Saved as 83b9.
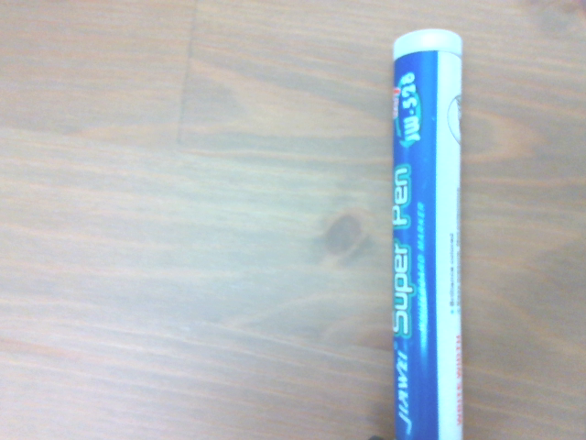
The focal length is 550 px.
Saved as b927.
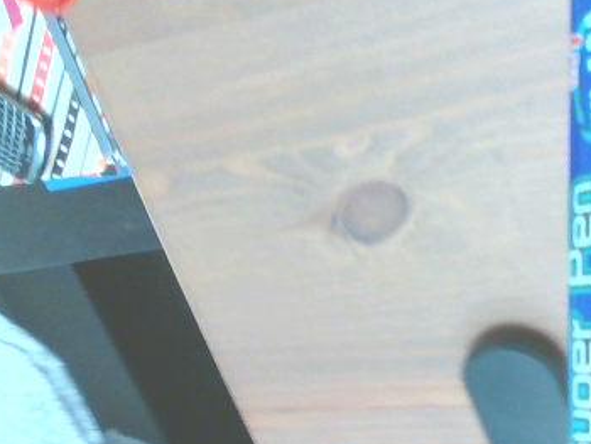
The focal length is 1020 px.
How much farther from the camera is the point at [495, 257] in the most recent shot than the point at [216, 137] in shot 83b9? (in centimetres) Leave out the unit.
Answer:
19.8
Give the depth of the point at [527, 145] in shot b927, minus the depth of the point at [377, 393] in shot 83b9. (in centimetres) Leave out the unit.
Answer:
18.0
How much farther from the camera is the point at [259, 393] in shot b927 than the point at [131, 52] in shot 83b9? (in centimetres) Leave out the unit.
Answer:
27.2
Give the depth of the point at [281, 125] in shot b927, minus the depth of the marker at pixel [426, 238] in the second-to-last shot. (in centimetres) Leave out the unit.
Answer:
22.9
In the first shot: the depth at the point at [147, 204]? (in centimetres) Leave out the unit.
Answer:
15.4
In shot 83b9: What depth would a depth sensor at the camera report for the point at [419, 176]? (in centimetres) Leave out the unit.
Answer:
13.5
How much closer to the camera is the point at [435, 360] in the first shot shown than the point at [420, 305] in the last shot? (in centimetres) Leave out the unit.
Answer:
24.2
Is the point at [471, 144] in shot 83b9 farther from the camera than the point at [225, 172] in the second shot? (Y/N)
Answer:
N
